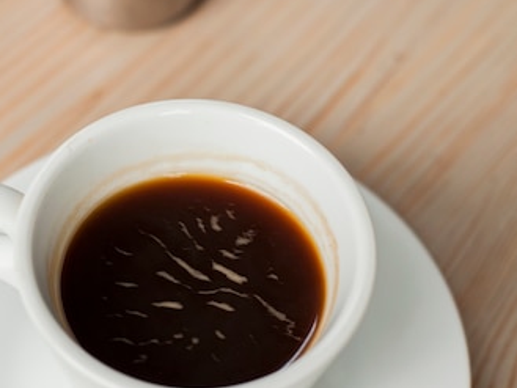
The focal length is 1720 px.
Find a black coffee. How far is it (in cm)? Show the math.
Pixel: (192, 281)
Edges: (63, 275), (324, 291)
Size in the image = √((324 - 63)² + (291 - 275)²) = 261 px
True size ≈ 6.2 cm
Distance from the camera = focal length × true size / size in the image = 1720 × 6.2 / 261 = 40.9 cm
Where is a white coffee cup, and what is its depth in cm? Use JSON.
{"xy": [137, 159], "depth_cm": 41.8}
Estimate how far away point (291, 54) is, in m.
0.516
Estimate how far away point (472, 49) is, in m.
0.521
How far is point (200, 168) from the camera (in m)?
0.426
